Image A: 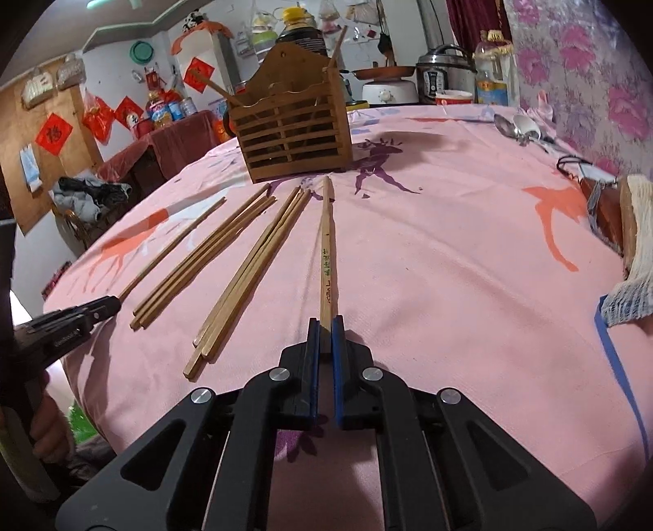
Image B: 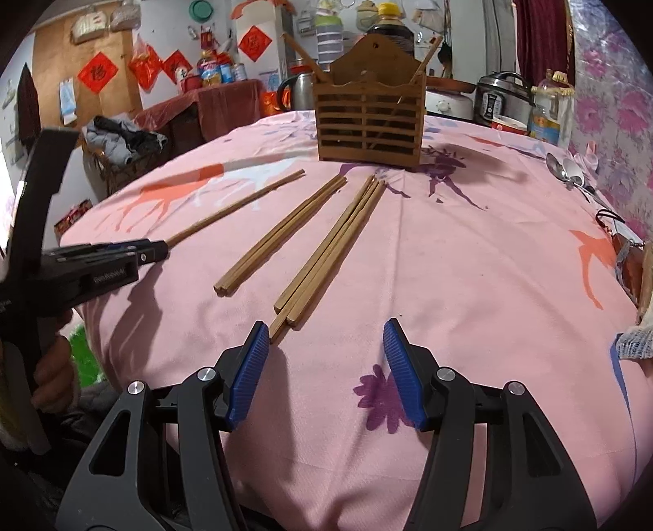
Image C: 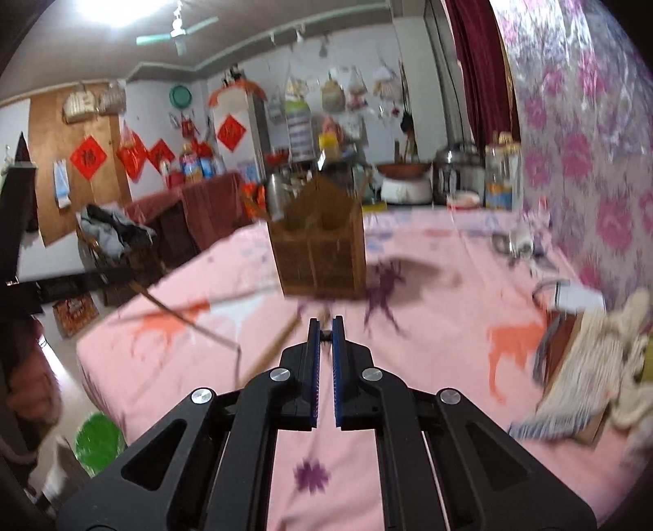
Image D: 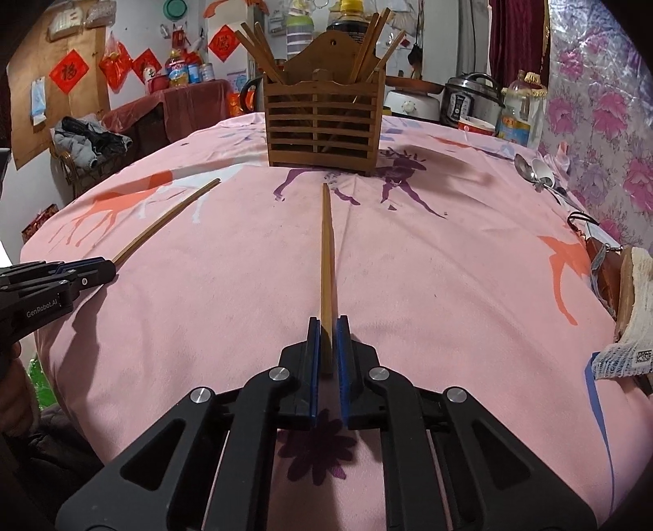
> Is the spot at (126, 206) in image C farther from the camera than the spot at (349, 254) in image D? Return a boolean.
true
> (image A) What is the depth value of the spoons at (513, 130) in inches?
approximately 13.5 inches
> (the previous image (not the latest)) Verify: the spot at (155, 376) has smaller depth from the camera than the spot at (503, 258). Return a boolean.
true
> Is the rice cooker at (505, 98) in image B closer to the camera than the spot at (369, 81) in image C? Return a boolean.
true
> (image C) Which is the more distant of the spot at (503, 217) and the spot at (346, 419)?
the spot at (503, 217)
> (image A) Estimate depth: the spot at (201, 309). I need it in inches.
approximately 6.4 inches
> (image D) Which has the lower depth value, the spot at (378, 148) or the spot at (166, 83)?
the spot at (378, 148)
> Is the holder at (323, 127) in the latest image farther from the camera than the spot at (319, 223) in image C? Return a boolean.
false
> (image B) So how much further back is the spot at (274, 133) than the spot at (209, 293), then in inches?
approximately 15.0 inches
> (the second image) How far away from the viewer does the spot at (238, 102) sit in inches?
approximately 66.5 inches
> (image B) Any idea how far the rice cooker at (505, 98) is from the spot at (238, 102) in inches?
approximately 74.8 inches
